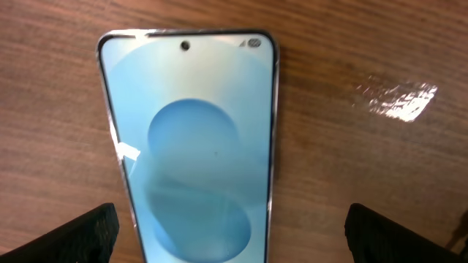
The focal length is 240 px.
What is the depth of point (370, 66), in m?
0.101
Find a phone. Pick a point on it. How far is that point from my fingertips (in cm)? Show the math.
Where the fingertips would meet: pixel (232, 216), depth ≈ 9.5 cm
Phone: pixel (191, 79), depth ≈ 9.4 cm
Ahead = object depth - fingertip depth = 9.4 - 9.5 = -0.1 cm
Right of the fingertips ≈ -1.6 cm
Down from the fingertips ≈ -5.5 cm
Distance = √(ahead² + right² + down²) = √((-0.1)² + (-1.6)² + (-5.5)²) = 5.7 cm
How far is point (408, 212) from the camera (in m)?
0.130
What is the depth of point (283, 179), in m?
0.122
